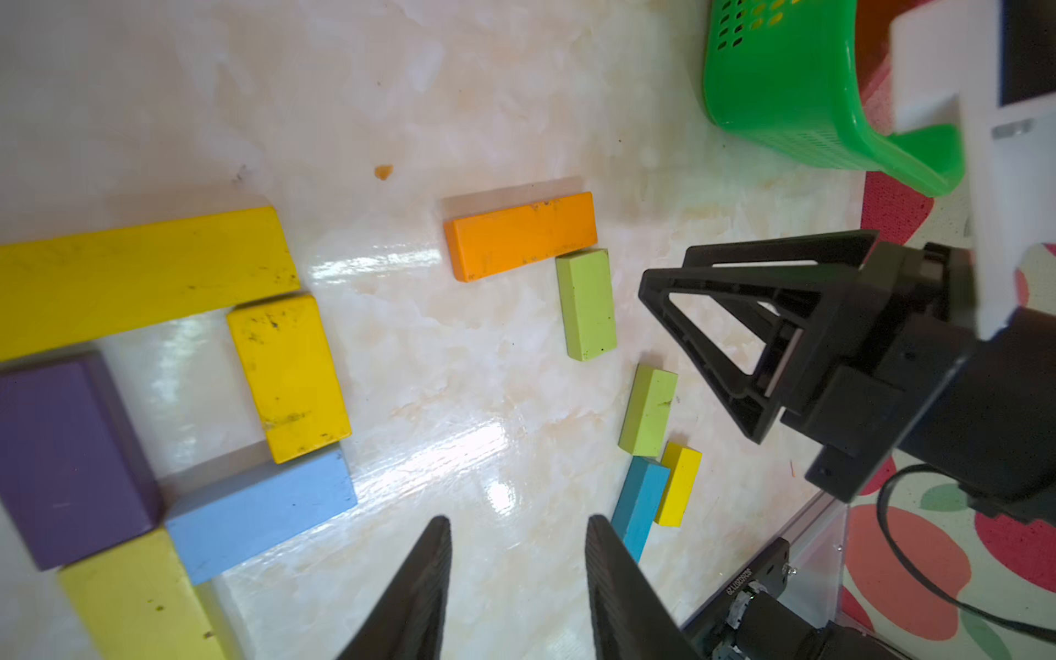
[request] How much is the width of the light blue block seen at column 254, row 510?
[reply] 3.1 cm
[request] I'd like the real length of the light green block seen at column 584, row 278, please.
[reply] 6.0 cm
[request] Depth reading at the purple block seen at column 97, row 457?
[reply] 12.0 cm
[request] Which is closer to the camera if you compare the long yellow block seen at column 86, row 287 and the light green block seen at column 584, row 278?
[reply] the long yellow block
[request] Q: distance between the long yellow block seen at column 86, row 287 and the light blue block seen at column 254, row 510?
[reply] 9.0 cm
